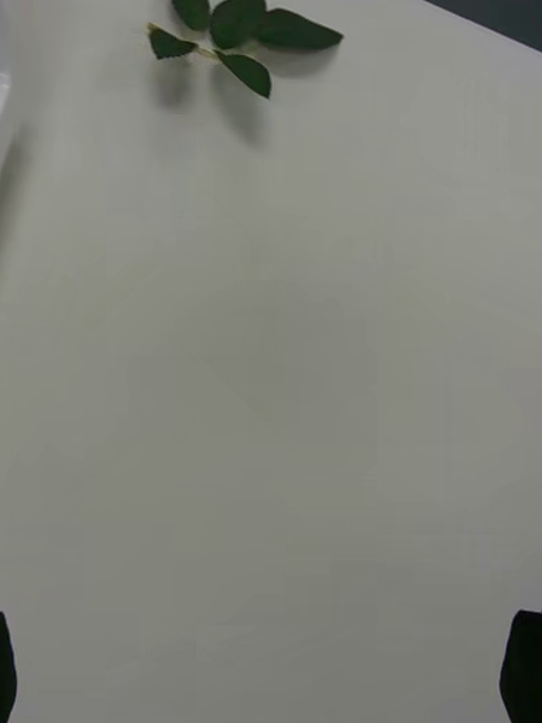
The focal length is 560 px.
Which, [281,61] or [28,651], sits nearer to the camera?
[28,651]

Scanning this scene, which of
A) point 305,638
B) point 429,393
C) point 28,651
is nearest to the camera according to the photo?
point 28,651

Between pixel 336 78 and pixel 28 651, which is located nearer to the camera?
pixel 28 651

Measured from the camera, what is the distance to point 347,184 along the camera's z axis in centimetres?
38.0

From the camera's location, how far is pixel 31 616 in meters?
0.267

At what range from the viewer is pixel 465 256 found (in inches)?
15.80

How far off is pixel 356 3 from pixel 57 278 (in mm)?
314

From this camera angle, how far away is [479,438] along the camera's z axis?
0.373 metres

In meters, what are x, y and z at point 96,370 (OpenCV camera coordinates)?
(-0.095, 0.005, 0.300)

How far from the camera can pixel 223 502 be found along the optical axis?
0.309 m

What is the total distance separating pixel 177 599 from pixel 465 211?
0.328 m

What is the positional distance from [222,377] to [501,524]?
209mm

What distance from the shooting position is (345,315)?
0.358 m

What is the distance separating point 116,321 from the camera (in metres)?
0.309

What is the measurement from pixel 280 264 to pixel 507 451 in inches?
7.86

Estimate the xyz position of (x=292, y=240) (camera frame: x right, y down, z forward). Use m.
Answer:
(0.014, -0.078, 0.357)

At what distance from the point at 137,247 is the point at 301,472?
163 mm

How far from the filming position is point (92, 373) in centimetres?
29.9

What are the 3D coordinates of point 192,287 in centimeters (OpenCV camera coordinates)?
(-4.7, -4.4, 32.8)

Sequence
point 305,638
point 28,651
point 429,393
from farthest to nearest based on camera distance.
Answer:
point 429,393
point 305,638
point 28,651

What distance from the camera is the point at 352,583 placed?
32.4cm

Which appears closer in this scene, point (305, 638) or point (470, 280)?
point (305, 638)

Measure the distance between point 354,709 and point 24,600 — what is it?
0.621ft
